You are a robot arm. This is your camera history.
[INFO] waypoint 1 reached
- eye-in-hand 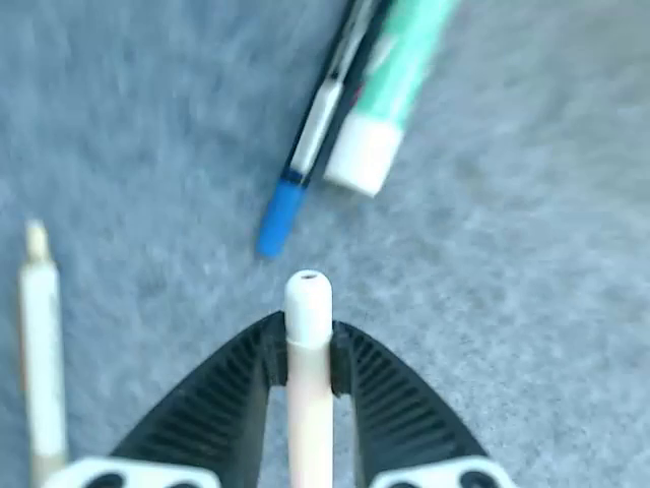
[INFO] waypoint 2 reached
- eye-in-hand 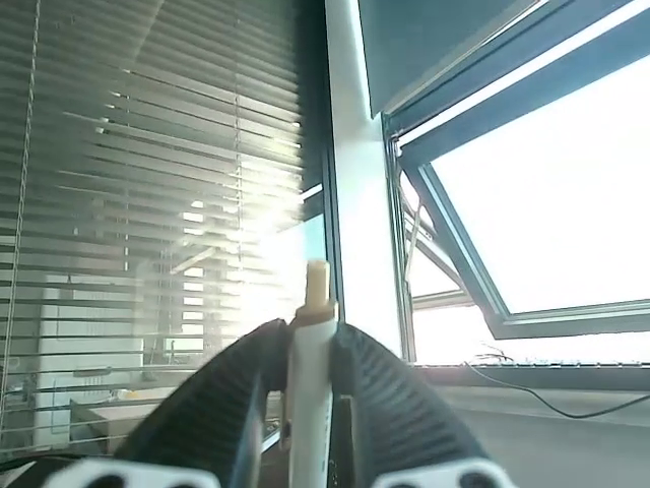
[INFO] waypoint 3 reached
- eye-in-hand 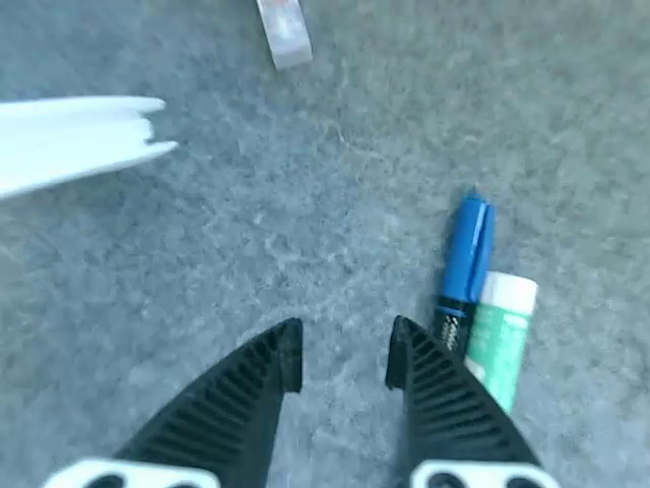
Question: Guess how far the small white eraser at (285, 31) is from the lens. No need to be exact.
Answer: 18 cm.

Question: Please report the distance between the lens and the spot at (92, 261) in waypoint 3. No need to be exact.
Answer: 19 cm.

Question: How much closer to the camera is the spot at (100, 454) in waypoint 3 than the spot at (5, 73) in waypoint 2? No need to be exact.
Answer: 46 cm.

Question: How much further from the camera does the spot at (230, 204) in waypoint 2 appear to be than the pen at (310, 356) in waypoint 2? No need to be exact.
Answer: 71 cm.

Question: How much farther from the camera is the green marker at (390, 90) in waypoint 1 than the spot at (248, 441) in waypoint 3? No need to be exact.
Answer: 7 cm.

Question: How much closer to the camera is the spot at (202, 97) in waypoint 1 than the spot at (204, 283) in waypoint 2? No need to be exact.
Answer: 62 cm.

